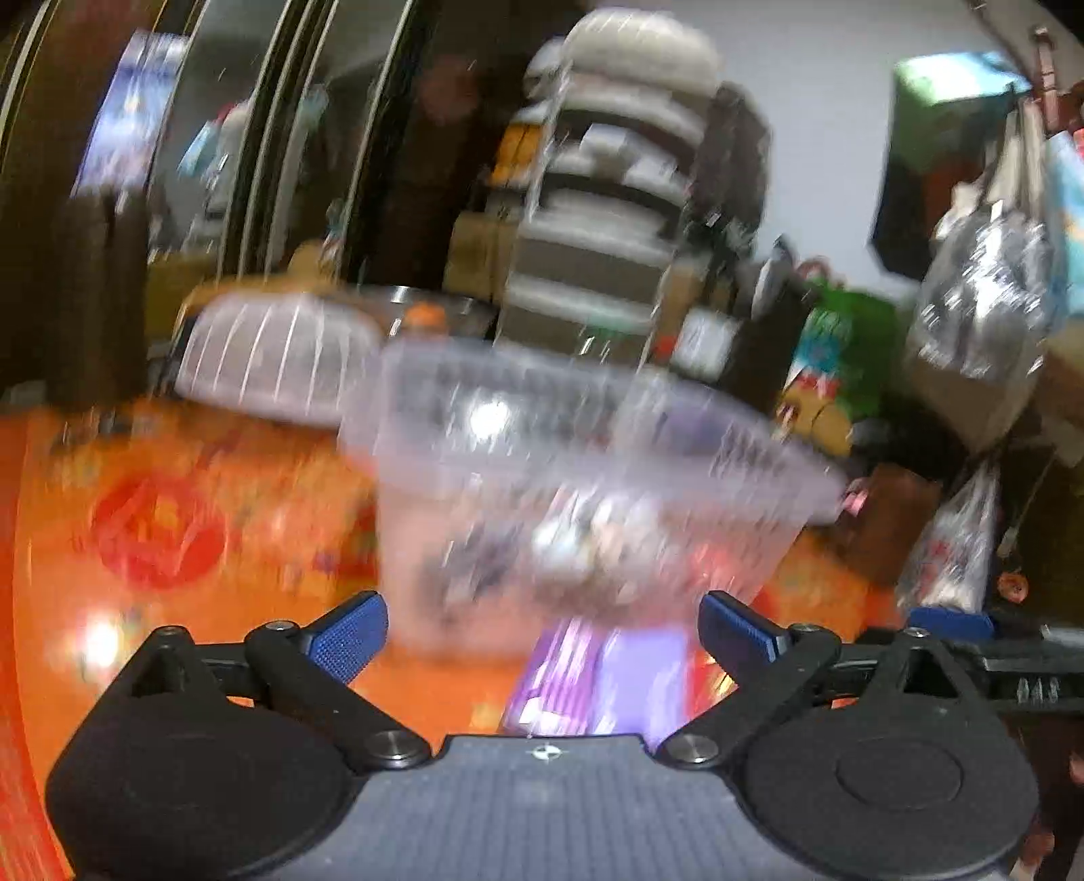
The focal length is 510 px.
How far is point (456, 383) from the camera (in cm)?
35.9
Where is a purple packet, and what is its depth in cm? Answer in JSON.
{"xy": [551, 699], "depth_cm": 20.1}
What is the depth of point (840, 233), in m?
1.075
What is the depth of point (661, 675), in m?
0.203
